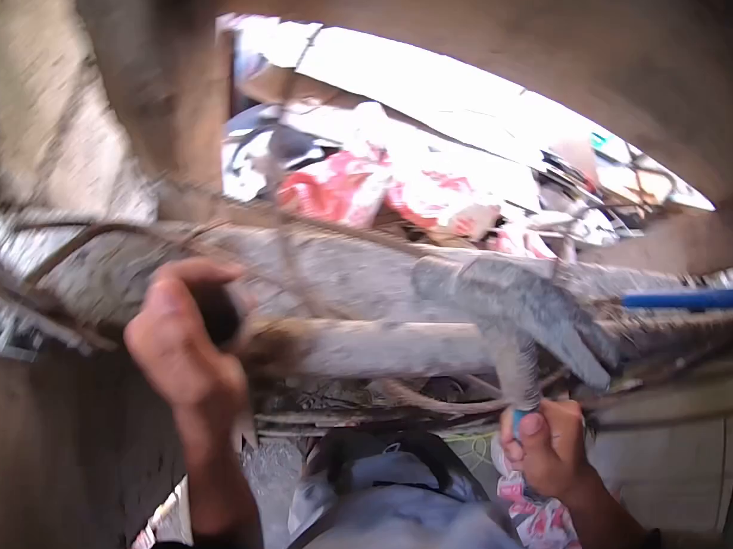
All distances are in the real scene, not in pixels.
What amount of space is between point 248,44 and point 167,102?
115.4cm

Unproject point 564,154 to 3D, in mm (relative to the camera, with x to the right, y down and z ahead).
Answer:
(1037, -622, 1638)

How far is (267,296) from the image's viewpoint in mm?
311

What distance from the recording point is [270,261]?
0.317m

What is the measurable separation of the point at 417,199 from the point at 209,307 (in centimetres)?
86.2

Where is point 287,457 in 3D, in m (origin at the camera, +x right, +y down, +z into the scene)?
(-0.363, 0.857, 1.530)

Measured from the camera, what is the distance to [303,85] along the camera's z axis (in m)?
1.238

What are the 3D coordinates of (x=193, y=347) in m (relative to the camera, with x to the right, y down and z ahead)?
(-0.085, 0.036, 0.164)

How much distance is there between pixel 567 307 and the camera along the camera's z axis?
158 mm

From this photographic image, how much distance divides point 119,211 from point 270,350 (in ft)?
1.525

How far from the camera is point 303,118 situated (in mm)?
1173

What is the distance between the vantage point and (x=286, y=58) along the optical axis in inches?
46.17

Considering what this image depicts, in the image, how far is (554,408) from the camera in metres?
0.238

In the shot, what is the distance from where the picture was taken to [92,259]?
273 mm

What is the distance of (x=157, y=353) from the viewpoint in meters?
0.165
